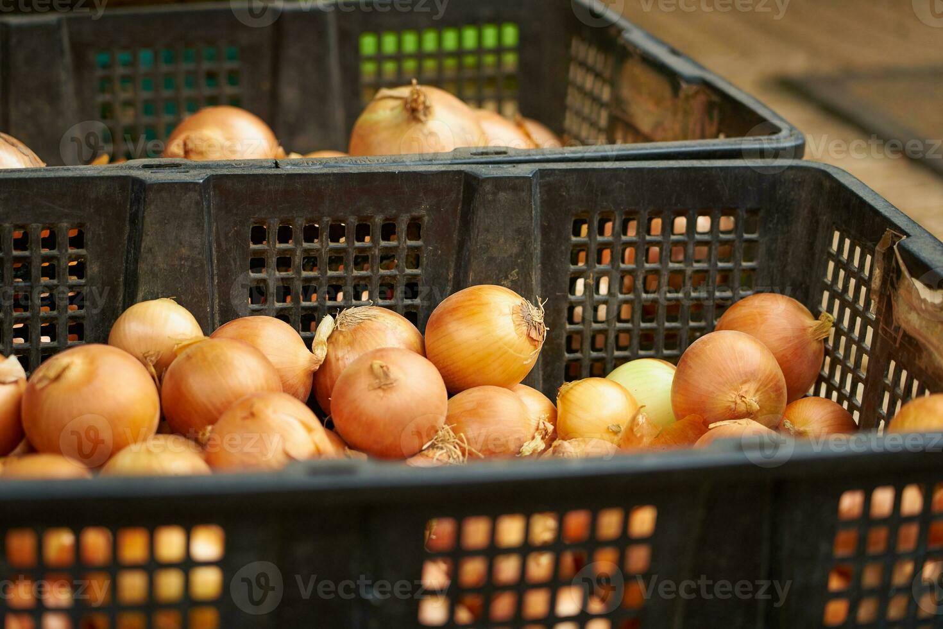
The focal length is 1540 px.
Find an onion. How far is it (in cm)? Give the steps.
Location: (90, 404)
Opposite edges: (23, 414), (156, 392)
Size in the image = sqrt((156 - 23)**2 + (414 - 392)**2) = 135 px
Real size ~ 8.0 cm
Distance = focal length * real size / size in the image = 1540 * 8.0 / 135 = 91.3 cm
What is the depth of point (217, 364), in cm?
94.9
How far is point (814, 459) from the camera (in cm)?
80.1
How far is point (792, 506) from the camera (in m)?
0.823
